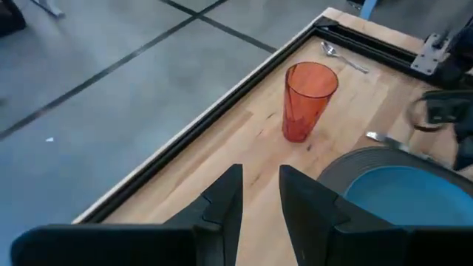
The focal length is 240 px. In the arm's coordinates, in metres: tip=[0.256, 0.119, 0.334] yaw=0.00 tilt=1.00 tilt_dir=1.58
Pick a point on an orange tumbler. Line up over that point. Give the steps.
Orange tumbler: at (311, 78)
Spot straight below the gripper: below the image
Offset right in the image ≈ 0.125 m
Offset up in the image ≈ 0.314 m
Image right, in the arm's axes = (cos(yaw), sin(yaw)) = (cos(0.00), sin(0.00)) = (1.000, 0.000)
Image up, in the arm's axes = (-sin(yaw), cos(yaw)) = (0.000, 1.000)
Move = offset right × image right + offset up × image up = 0.125 × (1.000, 0.000) + 0.314 × (0.000, 1.000) = (0.125, 0.314) m
New position = tip + move = (0.256, 0.119) + (0.125, 0.314) = (0.381, 0.433) m
Length of the move = √(0.125² + 0.314²) = 0.338 m
Already lined up (within 0.02 m)? 0.338 ≥ 0.02, so no
